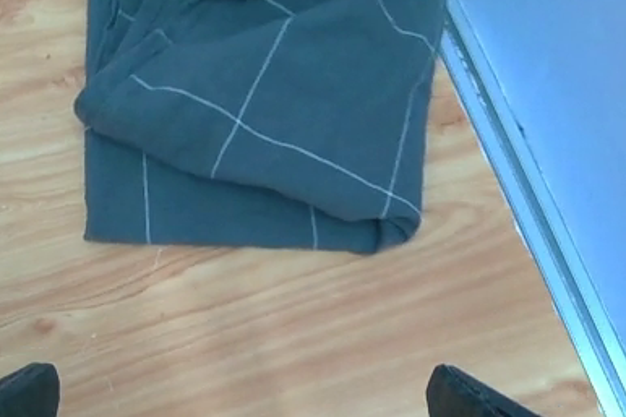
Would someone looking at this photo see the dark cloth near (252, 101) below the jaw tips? No.
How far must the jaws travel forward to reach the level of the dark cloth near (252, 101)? Roughly 193 millimeters.
